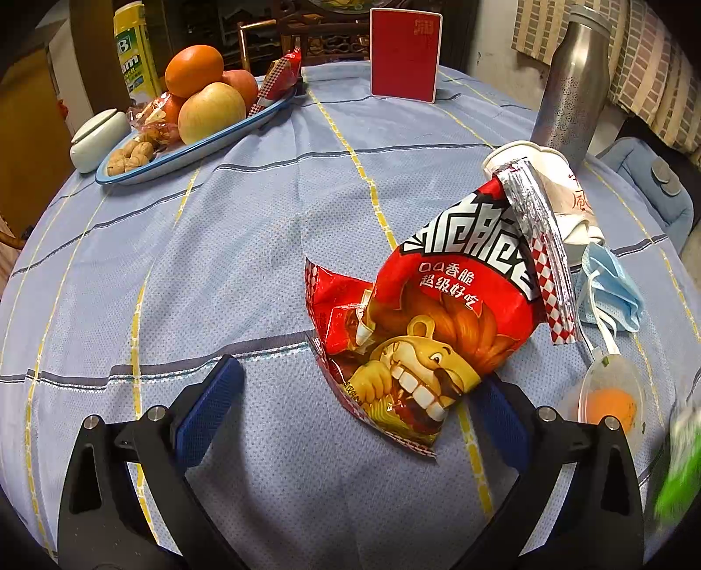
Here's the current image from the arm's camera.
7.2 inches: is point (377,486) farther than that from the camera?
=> No
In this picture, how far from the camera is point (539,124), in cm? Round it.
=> 21 centimeters
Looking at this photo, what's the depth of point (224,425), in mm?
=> 97 millimeters
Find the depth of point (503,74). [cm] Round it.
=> 96 centimeters
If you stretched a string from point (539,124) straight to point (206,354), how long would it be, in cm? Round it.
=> 37 centimeters
